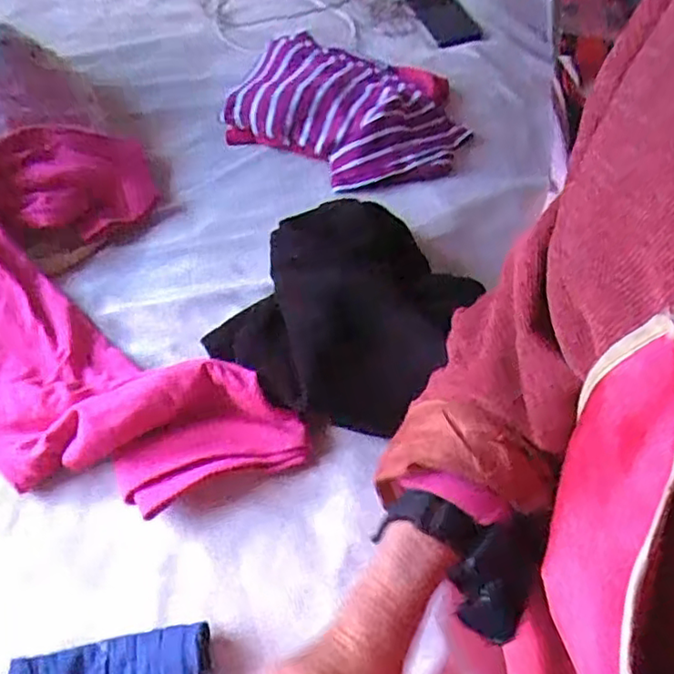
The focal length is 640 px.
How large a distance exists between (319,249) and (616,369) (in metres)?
0.419

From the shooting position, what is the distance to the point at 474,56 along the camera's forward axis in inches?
42.41

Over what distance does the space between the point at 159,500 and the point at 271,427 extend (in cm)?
11.4

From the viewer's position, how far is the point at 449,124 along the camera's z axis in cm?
88.8

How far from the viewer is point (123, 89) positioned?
3.171 feet

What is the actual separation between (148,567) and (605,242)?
17.70 inches

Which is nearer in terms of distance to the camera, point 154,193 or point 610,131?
point 610,131

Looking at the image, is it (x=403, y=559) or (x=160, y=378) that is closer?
(x=403, y=559)

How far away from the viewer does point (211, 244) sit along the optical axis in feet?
2.530

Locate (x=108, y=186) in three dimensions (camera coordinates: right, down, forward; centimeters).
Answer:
(-27.9, -18.4, 77.7)

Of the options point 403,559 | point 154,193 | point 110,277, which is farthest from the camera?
point 154,193

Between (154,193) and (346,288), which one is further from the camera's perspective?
(154,193)

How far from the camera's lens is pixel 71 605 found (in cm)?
52.8

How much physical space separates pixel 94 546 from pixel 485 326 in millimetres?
391

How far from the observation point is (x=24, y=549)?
0.555 meters

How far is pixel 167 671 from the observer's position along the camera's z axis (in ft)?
1.494

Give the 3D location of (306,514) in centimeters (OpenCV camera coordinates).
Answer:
(-2.7, 15.4, 55.4)

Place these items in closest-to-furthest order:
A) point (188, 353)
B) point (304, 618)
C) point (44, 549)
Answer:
point (304, 618) → point (44, 549) → point (188, 353)

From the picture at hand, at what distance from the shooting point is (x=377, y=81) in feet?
2.937

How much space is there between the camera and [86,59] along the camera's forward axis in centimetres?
104.0

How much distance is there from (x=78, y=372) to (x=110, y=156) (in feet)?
1.010

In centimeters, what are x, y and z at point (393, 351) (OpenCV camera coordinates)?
(5.6, 1.4, 63.5)

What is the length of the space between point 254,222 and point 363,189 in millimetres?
145
